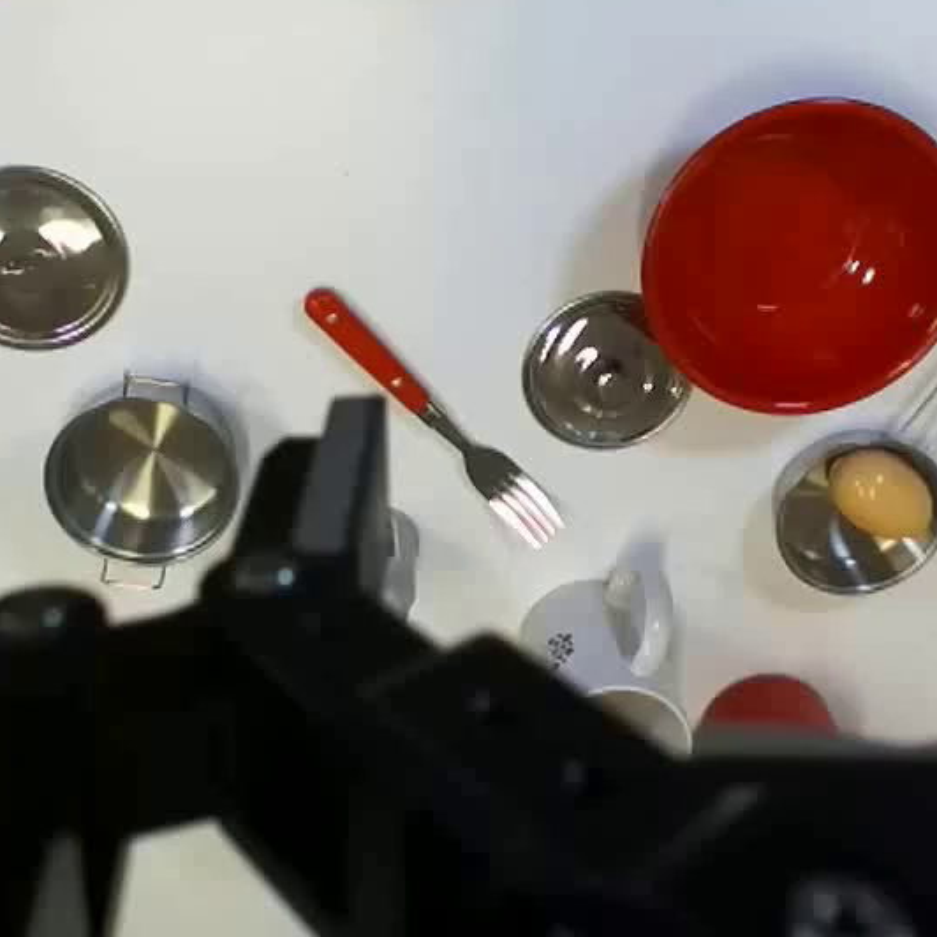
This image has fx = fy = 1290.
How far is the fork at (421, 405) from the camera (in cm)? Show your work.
Real size ≈ 19.9 cm
Endpoints: (308, 291), (552, 536)
Size in pixels = √((552 − 308)² + (536 − 291)²) = 346 px
Distance from the camera = focal length × real size / size in pixels = 1290 × 19.9 / 346 = 74.2 cm
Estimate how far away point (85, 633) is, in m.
0.107
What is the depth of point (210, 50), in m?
0.632
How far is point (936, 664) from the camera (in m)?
0.786
